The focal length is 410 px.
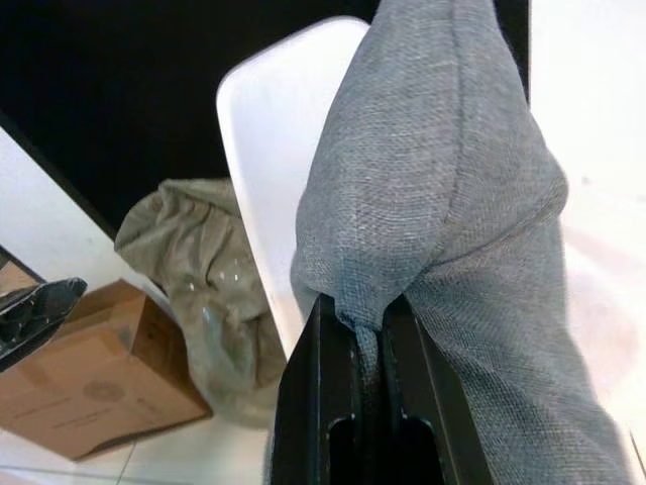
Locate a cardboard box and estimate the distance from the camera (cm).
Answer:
(92,375), 87.9 cm

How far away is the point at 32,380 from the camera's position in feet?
2.809

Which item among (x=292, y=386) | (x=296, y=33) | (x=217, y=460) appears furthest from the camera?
(x=217, y=460)

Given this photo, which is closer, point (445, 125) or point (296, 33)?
point (445, 125)

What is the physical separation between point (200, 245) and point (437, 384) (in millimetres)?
694

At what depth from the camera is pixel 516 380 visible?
0.096 m

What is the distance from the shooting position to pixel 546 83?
54.9cm

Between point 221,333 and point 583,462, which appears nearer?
point 583,462

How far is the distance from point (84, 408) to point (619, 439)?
1.100m

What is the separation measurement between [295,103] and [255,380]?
0.499 meters

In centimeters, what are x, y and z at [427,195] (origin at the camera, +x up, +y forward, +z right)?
(0.9, 8.5, 2.2)

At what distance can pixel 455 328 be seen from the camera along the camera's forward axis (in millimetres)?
102

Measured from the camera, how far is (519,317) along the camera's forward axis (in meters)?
0.111

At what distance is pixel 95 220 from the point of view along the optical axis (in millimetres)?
879

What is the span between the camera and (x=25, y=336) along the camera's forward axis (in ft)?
0.767

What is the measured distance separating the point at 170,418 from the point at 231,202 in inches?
25.58

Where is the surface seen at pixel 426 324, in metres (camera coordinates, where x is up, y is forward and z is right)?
(-0.022, 0.101, 0.026)

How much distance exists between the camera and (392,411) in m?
0.068
